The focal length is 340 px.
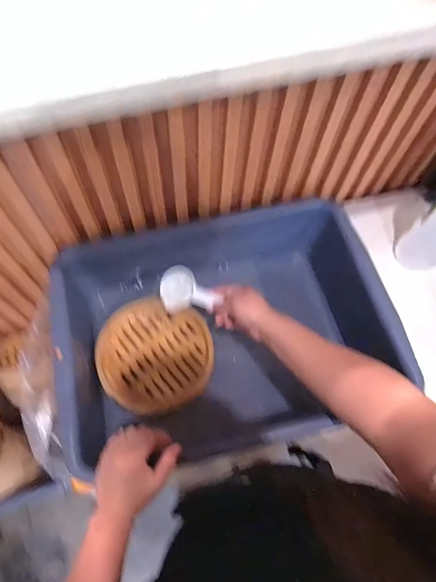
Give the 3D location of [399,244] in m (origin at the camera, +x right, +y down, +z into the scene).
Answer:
(0.330, -0.080, 0.661)

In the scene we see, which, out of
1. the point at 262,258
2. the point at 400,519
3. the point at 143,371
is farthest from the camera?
the point at 262,258

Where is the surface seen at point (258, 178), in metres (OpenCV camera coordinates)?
(0.067, -0.188, 0.611)

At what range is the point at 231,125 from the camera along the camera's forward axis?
1.662 ft

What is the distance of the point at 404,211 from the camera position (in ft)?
2.421

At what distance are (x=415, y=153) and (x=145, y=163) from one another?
49.7cm

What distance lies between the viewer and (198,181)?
1.896ft

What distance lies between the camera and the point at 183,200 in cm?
60.3

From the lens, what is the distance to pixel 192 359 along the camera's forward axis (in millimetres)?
604

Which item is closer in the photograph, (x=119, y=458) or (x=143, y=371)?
(x=119, y=458)

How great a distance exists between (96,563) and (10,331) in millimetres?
621

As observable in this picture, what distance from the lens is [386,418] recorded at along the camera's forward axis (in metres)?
0.365

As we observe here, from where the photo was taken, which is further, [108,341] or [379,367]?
[108,341]

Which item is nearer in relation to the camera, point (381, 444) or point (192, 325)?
point (381, 444)

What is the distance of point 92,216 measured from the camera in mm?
562

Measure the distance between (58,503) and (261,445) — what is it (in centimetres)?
107.5

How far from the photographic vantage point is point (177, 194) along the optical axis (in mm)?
588

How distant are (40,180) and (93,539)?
0.465 metres

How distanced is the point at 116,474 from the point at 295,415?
0.351 m

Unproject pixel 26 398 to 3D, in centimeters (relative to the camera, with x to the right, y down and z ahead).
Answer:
(-37.2, 20.8, 60.8)

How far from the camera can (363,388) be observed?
383 millimetres

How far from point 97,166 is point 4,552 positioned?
1.305 m

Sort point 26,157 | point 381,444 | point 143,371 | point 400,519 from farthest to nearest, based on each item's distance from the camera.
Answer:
point 143,371
point 26,157
point 381,444
point 400,519
